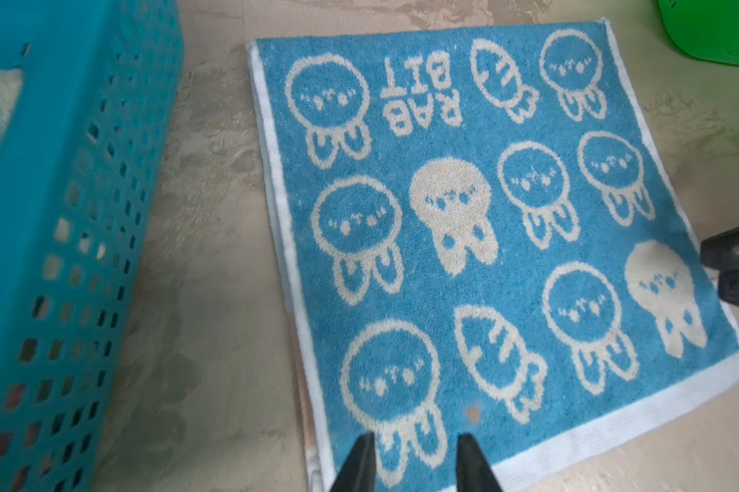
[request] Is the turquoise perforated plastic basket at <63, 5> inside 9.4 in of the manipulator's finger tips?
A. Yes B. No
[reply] A.
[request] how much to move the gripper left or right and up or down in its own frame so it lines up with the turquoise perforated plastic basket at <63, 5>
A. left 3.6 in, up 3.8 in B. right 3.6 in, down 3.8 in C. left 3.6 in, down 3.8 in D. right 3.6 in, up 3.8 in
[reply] A.
